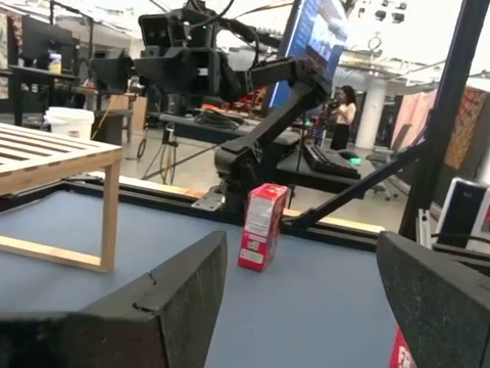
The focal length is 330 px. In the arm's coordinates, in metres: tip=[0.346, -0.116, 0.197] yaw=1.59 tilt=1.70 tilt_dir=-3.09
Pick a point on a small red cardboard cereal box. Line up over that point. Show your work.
Small red cardboard cereal box: at (266, 200)
Where the gripper would land: below the image
Offset right in the image ≈ -0.003 m
Offset up in the image ≈ 0.364 m
Image right, in the arm's axes = (cos(yaw), sin(yaw)) = (cos(1.59), sin(1.59)) = (-0.019, 1.000)
Image up, in the arm's axes = (-sin(yaw), cos(yaw)) = (-1.000, -0.019)
Move = offset right × image right + offset up × image up = -0.003 × (-0.019, 1.000) + 0.364 × (-1.000, -0.019) = (-0.364, -0.010) m
New position = tip + move = (0.346, -0.116) + (-0.364, -0.010) = (-0.018, -0.126) m
Length of the move = √((-0.364)² + (-0.010)²) = 0.364 m
Lined up before moving (within 0.02 m)? 0.364 ≥ 0.02, so no
